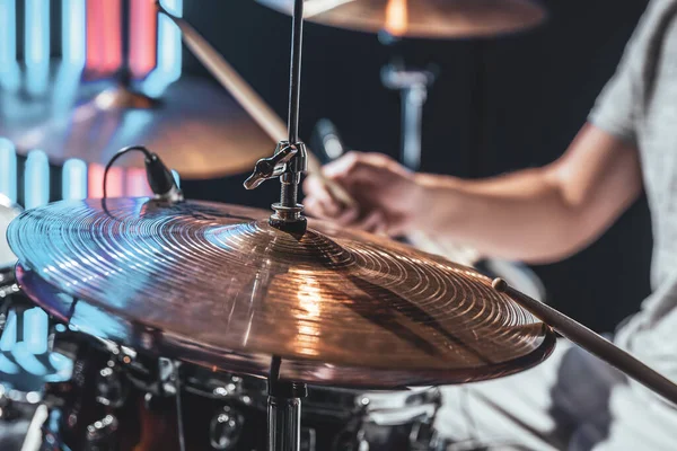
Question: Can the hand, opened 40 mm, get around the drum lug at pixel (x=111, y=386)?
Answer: yes

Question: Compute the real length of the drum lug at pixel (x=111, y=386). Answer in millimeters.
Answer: 45 mm

